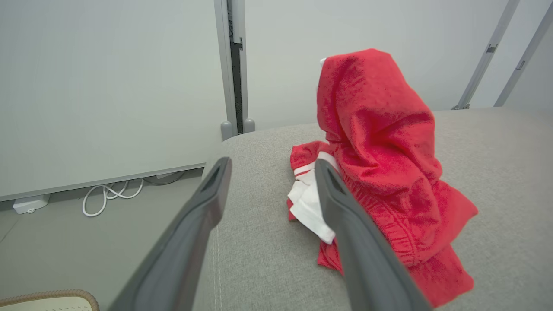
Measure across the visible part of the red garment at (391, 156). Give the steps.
True size ~ 19.9 cm
Edges: (344, 55), (457, 295)
Apparent size = sqrt((457 - 344)**2 + (295 - 55)**2) = 265 px
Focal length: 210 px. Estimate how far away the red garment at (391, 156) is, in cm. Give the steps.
Distance = focal length * true size / apparent size = 210 * 19.9 / 265 = 15.8 cm
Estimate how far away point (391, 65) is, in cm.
16.2
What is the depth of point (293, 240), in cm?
24.3
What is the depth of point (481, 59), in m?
0.916
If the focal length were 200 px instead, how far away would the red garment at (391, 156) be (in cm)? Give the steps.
Distance = focal length * true size / apparent size = 200 * 19.9 / 265 = 15.0 cm
